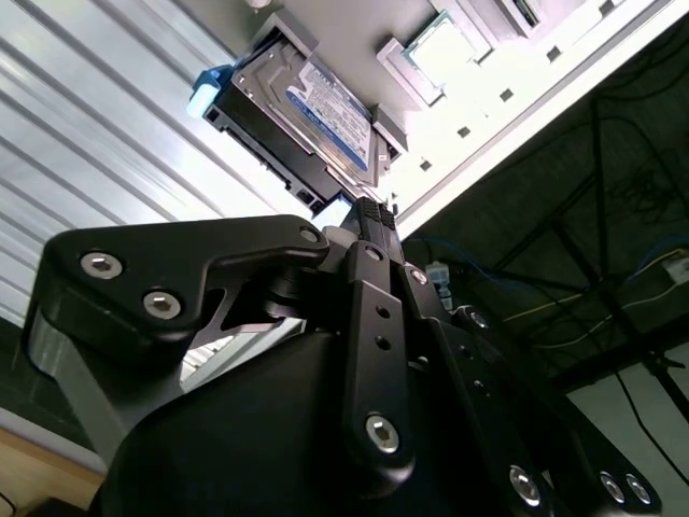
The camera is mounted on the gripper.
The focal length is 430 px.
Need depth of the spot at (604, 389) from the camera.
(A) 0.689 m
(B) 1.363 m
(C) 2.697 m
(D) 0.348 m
B

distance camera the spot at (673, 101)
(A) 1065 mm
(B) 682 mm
A

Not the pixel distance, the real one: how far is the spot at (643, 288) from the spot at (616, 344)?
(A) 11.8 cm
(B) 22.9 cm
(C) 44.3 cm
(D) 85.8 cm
B

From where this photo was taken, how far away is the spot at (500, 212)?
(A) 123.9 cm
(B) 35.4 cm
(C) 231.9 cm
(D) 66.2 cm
A

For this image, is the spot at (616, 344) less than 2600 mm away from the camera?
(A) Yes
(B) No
A

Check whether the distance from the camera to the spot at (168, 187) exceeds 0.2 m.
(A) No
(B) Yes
B

